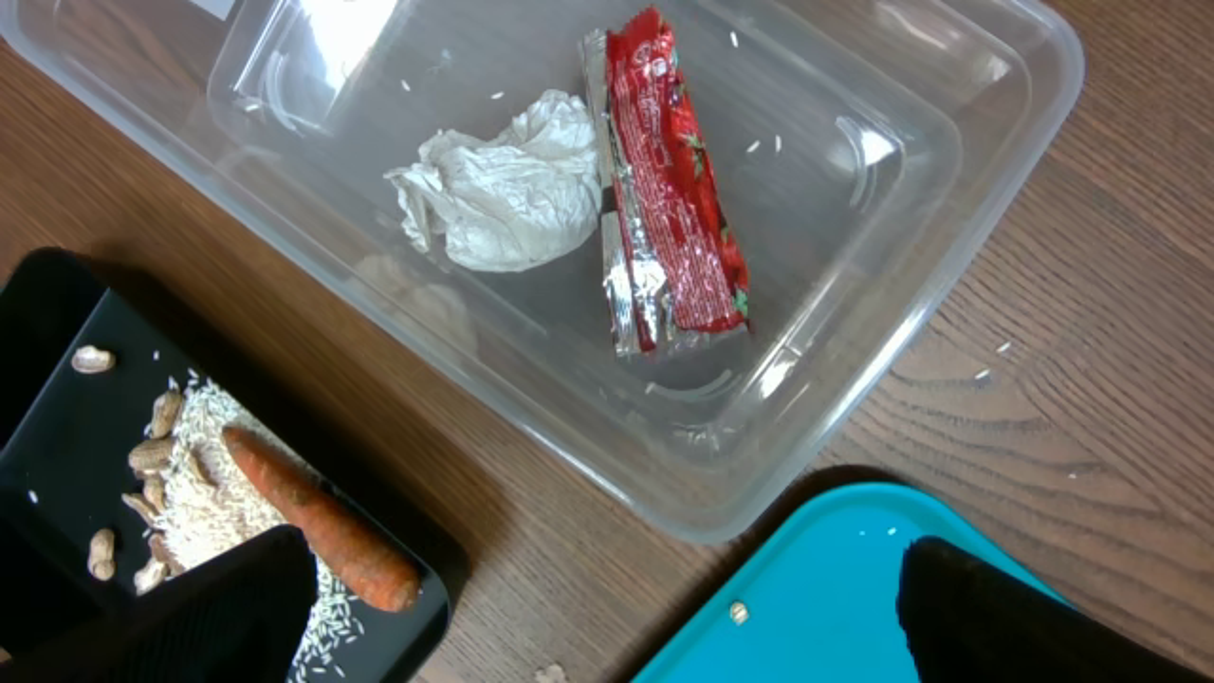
Ignore everything else; how wide is the white tissue near <503, 192>?
My estimate is 2.1 in.

the black tray vs the white tissue near <503, 192>, which is further away
The black tray is the farther one.

How long is the white tissue near <503, 192> in reality?
It measures roughly 3.4 in.

Determine the distance from the carrot near <376, 572> to the black tray near <73, 416>.
It's about 8.0 in.

